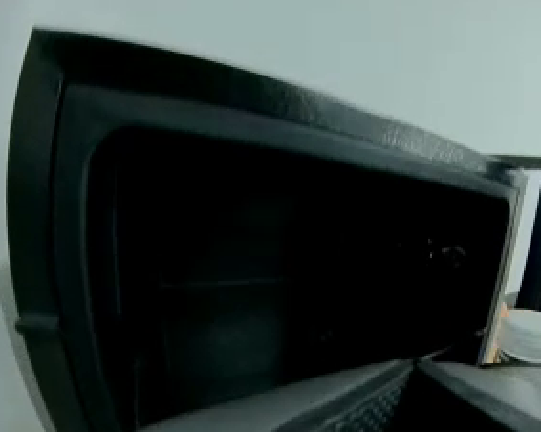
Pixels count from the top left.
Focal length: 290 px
**Camera-to-spot at pixel (280, 140) range (centimetres)?**
About 13.9 cm

**So how far away from us is the spot at pixel (475, 2) in this picture (centimetres)?**
About 53.7 cm

**Report the depth value at the spot at pixel (511, 176). In centimetres, please.**
About 20.4 cm

**Depth order question: does the spot at pixel (530, 375) come after the spot at pixel (352, 58) going away from the camera? Write 1 for yes and 0 for no.**
0

**depth from camera for the spot at pixel (274, 0)
In centimetres, please.**
About 44.3 cm

**Compute the depth of the spot at pixel (517, 109) in camera coordinates. In centimetres, please.**
About 65.3 cm

